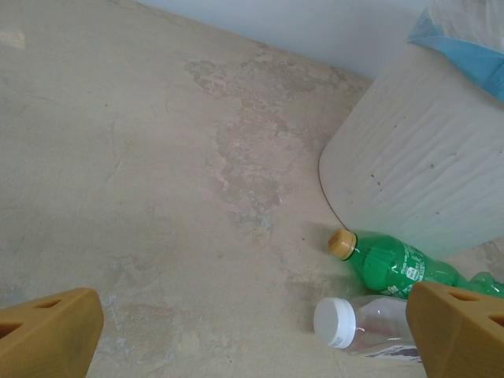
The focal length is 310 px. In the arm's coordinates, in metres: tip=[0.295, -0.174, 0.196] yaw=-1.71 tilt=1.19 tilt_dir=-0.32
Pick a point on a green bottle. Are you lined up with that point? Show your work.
Green bottle: at (389, 265)
Where the gripper would land, going straight down: below the image
Error right in the image ≈ 0.208 m
Error up in the image ≈ 0.105 m
Image right, in the arm's axes = (cos(yaw), sin(yaw)) = (cos(-1.71), sin(-1.71)) = (-0.139, -0.990)
Image up, in the arm's axes = (-sin(yaw), cos(yaw)) = (0.990, -0.139)
Move = error right × image right + error up × image up = 0.208 × (-0.139, -0.990) + 0.105 × (0.990, -0.139) = (0.075, -0.221) m
Goal = tip + move = (0.295, -0.174) + (0.075, -0.221) = (0.370, -0.395) m
Distance to move = √(0.075² + (-0.221)²) = 0.233 m
Lined up (within 0.02 m)? 0.233 ≥ 0.02, so no
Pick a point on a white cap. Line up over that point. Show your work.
White cap: at (335, 322)
Where the gripper would land, going straight down: below the image
Error right in the image ≈ 0.134 m
Error up in the image ≈ 0.043 m
Image right, in the arm's axes = (cos(yaw), sin(yaw)) = (cos(-1.71), sin(-1.71)) = (-0.139, -0.990)
Image up, in the arm's axes = (-sin(yaw), cos(yaw)) = (0.990, -0.139)
Move = error right × image right + error up × image up = 0.134 × (-0.139, -0.990) + 0.043 × (0.990, -0.139) = (0.024, -0.139) m
Goal = tip + move = (0.295, -0.174) + (0.024, -0.139) = (0.319, -0.313) m
Distance to move = √(0.024² + (-0.139)²) = 0.141 m
Lined up already (within 0.02 m)? 0.141 ≥ 0.02, so no
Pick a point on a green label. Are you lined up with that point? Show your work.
Green label: at (410, 272)
Where the gripper would land, going straight down: below the image
Error right in the image ≈ 0.228 m
Error up in the image ≈ 0.100 m
Image right, in the arm's axes = (cos(yaw), sin(yaw)) = (cos(-1.71), sin(-1.71)) = (-0.139, -0.990)
Image up, in the arm's axes = (-sin(yaw), cos(yaw)) = (0.990, -0.139)
Move = error right × image right + error up × image up = 0.228 × (-0.139, -0.990) + 0.100 × (0.990, -0.139) = (0.067, -0.240) m
Goal = tip + move = (0.295, -0.174) + (0.067, -0.240) = (0.362, -0.414) m
Distance to move = √(0.067² + (-0.240)²) = 0.249 m
Lined up (within 0.02 m)? 0.249 ≥ 0.02, so no
